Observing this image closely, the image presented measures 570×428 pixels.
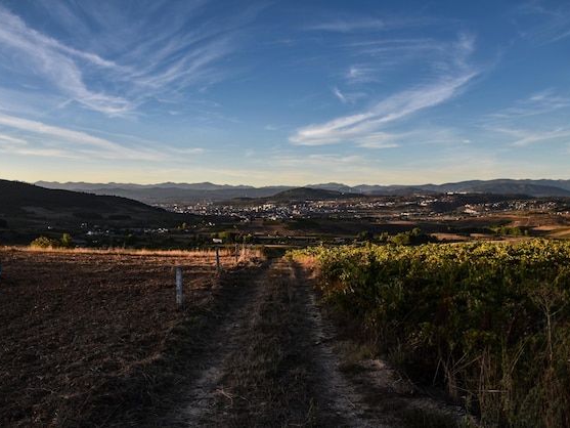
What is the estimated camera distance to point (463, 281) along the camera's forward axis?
886 centimetres

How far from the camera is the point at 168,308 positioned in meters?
12.2

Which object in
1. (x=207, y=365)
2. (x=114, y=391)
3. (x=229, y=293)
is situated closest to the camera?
(x=114, y=391)

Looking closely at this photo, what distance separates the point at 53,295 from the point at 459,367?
1222cm

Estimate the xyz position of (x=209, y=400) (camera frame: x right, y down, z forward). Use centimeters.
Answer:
(-112, 276, 633)

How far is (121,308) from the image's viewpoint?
1198 centimetres

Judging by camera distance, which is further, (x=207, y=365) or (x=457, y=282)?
(x=457, y=282)

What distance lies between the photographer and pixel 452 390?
6136 millimetres

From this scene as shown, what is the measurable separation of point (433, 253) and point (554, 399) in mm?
12483

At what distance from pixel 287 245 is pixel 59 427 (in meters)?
66.9

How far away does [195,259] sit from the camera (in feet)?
96.0

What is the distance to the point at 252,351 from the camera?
8.44m

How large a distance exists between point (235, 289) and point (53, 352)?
30.0 ft

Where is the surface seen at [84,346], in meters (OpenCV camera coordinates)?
(-3.93, 2.60, 8.36)

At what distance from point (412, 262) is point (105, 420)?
10.1m

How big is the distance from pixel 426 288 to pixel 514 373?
3456 mm

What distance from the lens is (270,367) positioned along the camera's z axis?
293 inches

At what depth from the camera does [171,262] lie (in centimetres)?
2625

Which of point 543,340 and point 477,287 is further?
point 477,287

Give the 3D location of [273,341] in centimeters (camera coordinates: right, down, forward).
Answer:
(-24, 268, 900)

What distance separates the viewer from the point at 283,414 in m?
5.77

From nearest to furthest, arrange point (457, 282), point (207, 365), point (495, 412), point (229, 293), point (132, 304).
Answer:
point (495, 412)
point (207, 365)
point (457, 282)
point (132, 304)
point (229, 293)
